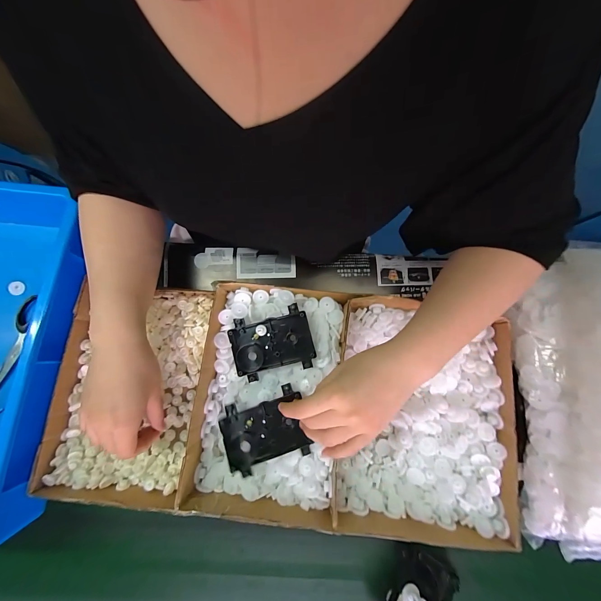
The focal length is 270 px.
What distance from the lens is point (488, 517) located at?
305 millimetres

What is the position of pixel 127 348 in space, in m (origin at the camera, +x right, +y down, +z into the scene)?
(-0.180, 0.050, 0.276)

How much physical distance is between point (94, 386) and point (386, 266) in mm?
386

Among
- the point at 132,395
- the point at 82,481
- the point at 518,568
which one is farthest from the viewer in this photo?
the point at 518,568

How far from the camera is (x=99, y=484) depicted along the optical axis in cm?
30.6

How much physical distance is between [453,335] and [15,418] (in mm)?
461

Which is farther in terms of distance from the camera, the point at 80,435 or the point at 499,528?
the point at 80,435

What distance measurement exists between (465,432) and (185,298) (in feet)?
1.326

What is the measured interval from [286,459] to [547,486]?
0.301 meters

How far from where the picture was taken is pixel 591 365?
0.279m

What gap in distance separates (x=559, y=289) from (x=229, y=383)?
0.428 meters

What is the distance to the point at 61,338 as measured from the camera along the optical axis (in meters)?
0.315

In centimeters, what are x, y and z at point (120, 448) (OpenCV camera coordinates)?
(-18.5, 15.2, 27.4)

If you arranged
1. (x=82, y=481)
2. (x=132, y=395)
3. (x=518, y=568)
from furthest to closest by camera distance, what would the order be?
(x=518, y=568) > (x=82, y=481) > (x=132, y=395)

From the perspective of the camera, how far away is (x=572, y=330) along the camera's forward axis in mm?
304

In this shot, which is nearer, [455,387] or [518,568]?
[455,387]

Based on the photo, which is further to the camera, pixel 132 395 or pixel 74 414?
pixel 74 414

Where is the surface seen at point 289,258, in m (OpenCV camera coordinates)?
(-0.017, -0.063, 0.401)

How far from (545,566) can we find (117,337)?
1.182 m

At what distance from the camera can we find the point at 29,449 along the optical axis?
11.23 inches

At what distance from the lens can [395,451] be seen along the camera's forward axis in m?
0.340

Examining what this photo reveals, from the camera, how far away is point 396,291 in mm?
395

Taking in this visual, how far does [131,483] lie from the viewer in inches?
12.69
